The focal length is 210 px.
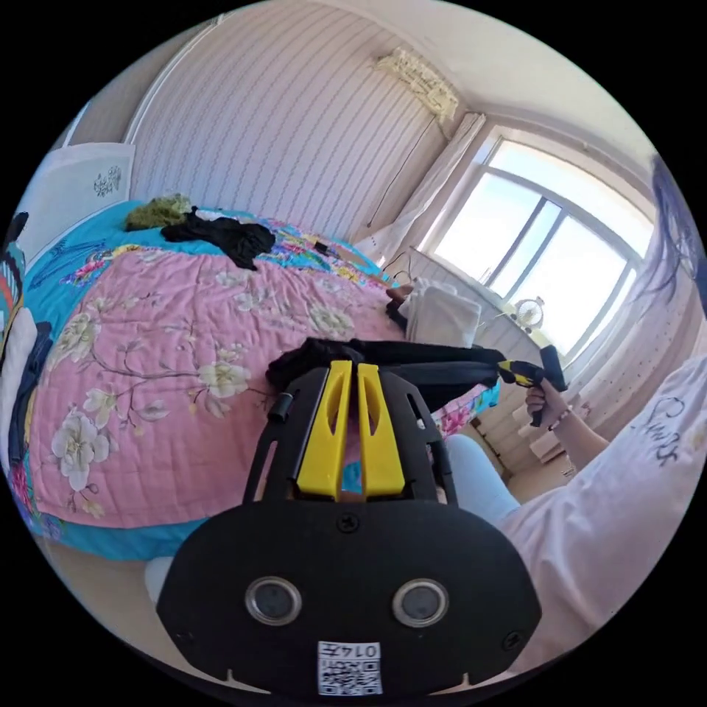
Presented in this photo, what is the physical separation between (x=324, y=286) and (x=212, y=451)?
903 mm

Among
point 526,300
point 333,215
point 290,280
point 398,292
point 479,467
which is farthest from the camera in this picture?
point 333,215

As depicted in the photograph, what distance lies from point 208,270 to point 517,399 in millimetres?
2530

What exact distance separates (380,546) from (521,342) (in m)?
2.280

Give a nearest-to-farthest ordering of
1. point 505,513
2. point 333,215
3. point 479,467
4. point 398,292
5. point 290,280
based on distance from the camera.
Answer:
point 505,513 → point 479,467 → point 290,280 → point 398,292 → point 333,215

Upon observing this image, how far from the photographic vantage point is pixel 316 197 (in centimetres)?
188.5

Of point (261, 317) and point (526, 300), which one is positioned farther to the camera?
point (526, 300)

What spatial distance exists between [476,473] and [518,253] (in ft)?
7.983

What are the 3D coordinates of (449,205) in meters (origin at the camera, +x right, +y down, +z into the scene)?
(1.215, -2.041, 2.096)

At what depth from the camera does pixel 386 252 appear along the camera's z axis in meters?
2.590

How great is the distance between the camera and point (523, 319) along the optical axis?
1.627m

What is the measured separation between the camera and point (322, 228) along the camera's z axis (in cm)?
222.2

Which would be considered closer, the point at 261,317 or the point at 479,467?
the point at 479,467

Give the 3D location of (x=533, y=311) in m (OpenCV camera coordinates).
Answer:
(1.733, -0.491, 1.557)

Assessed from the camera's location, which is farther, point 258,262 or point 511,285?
point 511,285

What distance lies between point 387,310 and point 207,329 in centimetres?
92.9

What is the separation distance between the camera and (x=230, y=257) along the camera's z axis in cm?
81.5

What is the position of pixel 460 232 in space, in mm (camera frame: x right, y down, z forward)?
(1353, -1677, 2196)

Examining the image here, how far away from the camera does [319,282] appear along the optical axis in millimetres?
1024

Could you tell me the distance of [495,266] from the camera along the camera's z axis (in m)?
1.945

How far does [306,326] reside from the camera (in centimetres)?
72.4

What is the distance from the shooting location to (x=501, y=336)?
1.801m

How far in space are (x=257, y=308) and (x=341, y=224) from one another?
88.97 inches
